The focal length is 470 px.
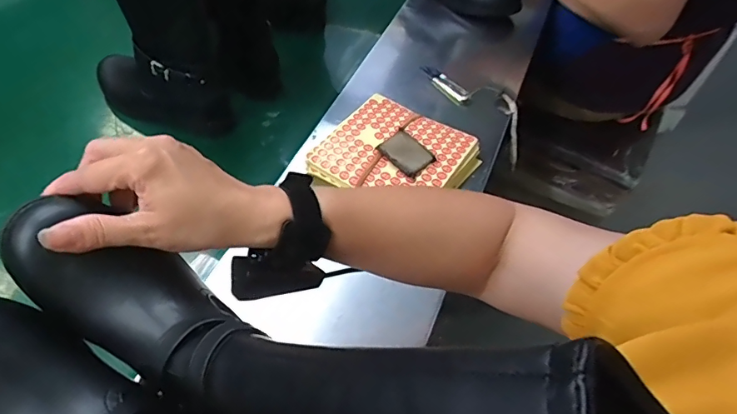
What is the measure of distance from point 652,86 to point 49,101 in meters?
1.129

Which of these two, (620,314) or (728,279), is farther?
(620,314)

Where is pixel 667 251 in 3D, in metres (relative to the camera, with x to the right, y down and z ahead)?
(0.164, 0.026, 0.283)

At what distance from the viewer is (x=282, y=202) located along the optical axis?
31.8 cm

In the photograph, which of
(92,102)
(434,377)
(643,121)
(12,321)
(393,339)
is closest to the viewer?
(434,377)

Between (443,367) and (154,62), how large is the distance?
1.936 feet

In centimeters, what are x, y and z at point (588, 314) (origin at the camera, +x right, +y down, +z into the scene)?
(13.3, 6.7, 30.7)

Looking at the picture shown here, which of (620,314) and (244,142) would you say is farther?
(244,142)

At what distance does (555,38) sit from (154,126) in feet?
2.397

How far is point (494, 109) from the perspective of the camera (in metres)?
0.743

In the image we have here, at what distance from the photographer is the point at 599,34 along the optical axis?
2.943 ft

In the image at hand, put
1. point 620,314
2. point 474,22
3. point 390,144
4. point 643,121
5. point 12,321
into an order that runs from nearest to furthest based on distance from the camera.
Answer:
point 12,321 → point 620,314 → point 390,144 → point 474,22 → point 643,121

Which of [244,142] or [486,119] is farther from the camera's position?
[486,119]

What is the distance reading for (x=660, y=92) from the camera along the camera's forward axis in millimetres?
1028

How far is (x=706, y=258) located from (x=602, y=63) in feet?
2.610

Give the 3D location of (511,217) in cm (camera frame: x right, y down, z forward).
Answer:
(11.0, 0.9, 38.6)

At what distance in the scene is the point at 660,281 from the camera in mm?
273

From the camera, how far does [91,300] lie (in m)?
0.268

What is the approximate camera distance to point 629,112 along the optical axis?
1.062 m

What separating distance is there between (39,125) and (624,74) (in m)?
1.063

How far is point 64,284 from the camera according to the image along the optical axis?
0.263 meters

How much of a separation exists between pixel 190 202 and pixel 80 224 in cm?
6.4

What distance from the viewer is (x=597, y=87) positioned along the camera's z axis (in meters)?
1.011
